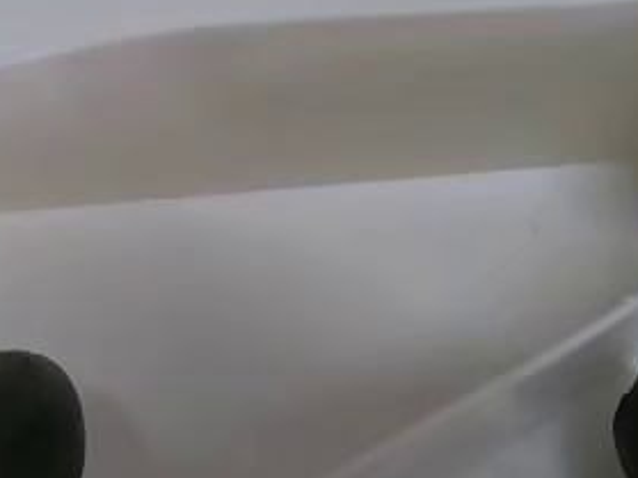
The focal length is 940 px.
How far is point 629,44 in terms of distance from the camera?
0.103 metres

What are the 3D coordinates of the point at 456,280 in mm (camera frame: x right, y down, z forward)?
(17, 5, 117)

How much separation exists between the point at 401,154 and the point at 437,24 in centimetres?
2.3

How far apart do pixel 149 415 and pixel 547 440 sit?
1.86 inches

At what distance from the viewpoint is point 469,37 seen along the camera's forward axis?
102 mm

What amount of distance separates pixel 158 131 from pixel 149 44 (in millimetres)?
14

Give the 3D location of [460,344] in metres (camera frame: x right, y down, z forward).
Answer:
(0.017, 0.013, 0.114)

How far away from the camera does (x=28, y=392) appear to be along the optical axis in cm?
9.0

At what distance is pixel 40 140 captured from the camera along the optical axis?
4.48 inches

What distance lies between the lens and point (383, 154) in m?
0.119

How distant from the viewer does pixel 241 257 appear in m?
0.123

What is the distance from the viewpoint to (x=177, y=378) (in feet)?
0.376

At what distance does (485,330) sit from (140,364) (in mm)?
43

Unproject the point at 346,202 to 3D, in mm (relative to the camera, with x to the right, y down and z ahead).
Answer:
(3, -5, 124)

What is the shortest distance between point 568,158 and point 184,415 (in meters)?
0.059

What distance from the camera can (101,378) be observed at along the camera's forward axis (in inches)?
4.58

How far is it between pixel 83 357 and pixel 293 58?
4.7 centimetres

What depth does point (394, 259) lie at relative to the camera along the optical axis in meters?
0.120
